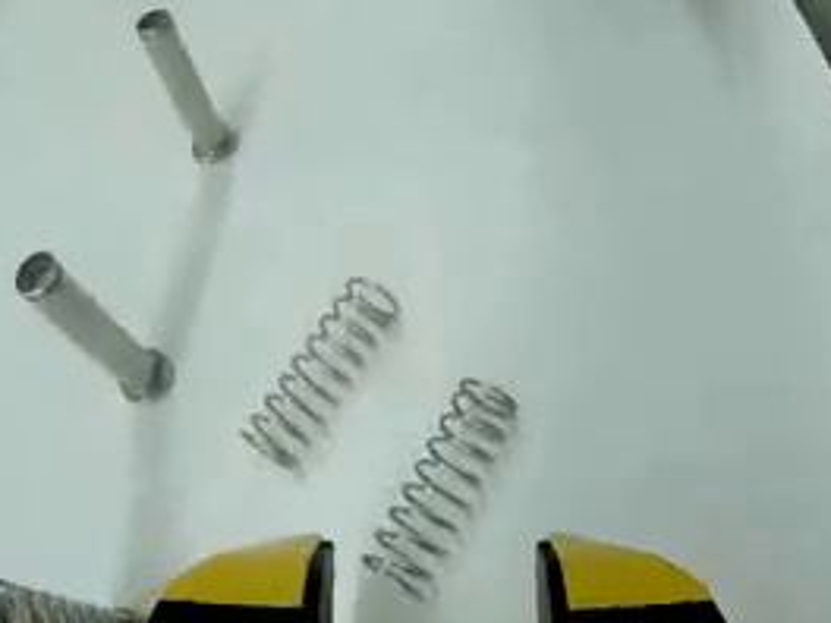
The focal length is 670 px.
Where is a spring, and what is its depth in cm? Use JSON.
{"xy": [300, 410], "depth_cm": 16.9}
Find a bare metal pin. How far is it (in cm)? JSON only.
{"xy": [146, 372], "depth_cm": 17.2}
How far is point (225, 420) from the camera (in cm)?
17.0
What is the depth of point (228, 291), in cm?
19.3
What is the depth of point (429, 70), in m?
0.236
